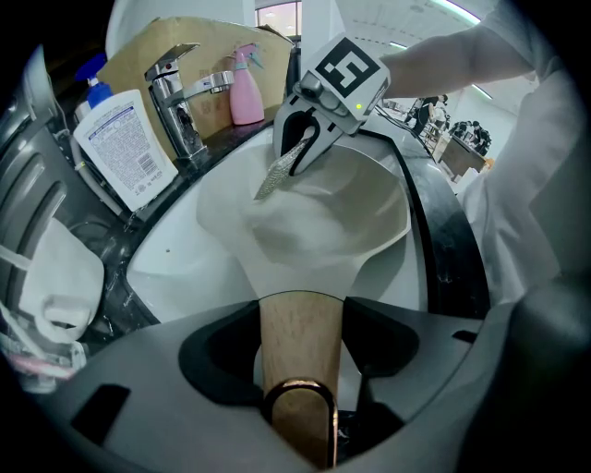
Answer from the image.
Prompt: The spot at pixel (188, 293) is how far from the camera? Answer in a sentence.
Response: The scene depth at the spot at pixel (188, 293) is 139 mm.

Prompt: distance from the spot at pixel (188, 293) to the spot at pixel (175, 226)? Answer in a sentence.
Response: The spot at pixel (188, 293) and the spot at pixel (175, 226) are 94 mm apart.

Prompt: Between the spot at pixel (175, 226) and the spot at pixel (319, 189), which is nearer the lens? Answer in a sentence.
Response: Of the spot at pixel (319, 189) and the spot at pixel (175, 226), the camera is closer to the spot at pixel (175, 226).

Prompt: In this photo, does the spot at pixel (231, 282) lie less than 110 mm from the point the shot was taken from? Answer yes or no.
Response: no

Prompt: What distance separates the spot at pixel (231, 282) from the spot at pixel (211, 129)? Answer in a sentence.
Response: The direct distance between the spot at pixel (231, 282) and the spot at pixel (211, 129) works out to 355 mm.

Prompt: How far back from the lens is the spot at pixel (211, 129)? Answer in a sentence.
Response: Seen from the camera, the spot at pixel (211, 129) lies at a depth of 264 mm.

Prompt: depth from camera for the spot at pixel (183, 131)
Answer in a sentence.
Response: From the look of it, the spot at pixel (183, 131) is 161 mm from the camera.

